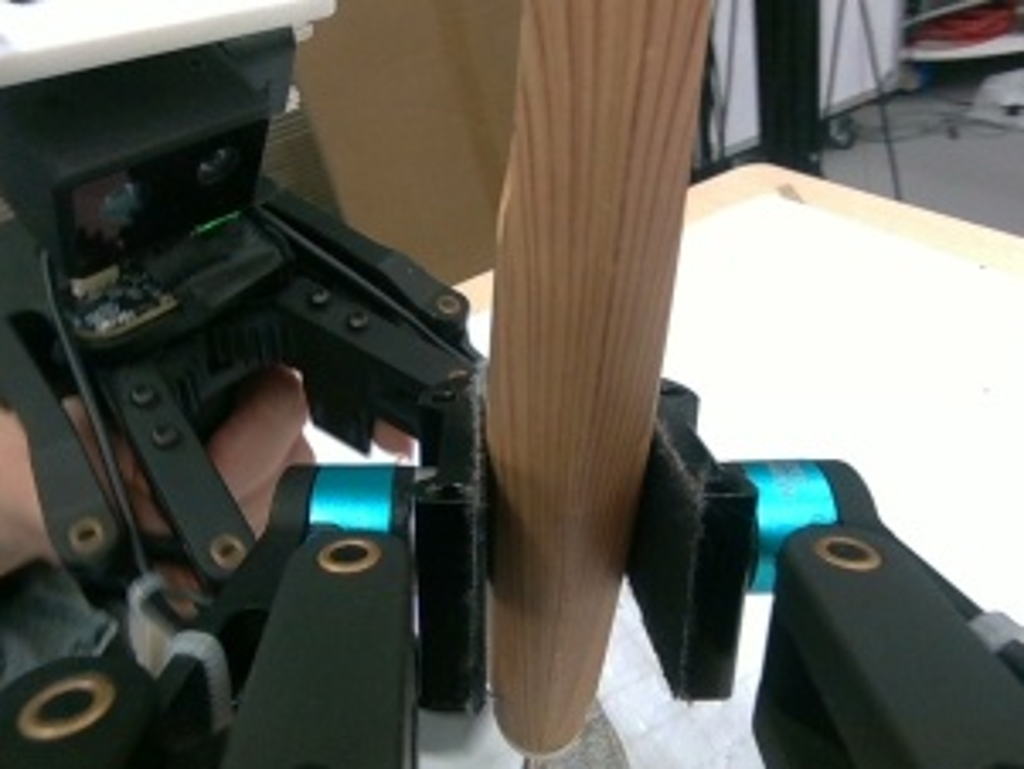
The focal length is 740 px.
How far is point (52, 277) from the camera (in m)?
0.147
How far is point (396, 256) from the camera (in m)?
0.179
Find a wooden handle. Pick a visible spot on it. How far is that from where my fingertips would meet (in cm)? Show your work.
Where the fingertips would meet: at (535, 450), depth ≈ 11.2 cm
Wooden handle: at (610, 73), depth ≈ 6.3 cm
Forward = object depth - fingertip depth = 6.3 - 11.2 = -4.9 cm
Right of the fingertips ≈ 0.3 cm
Down from the fingertips ≈ -3.5 cm
Total distance = √(forward² + right² + down²) = √((-4.9)² + 0.3² + (-3.5)²) = 6.0 cm
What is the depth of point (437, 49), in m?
1.699
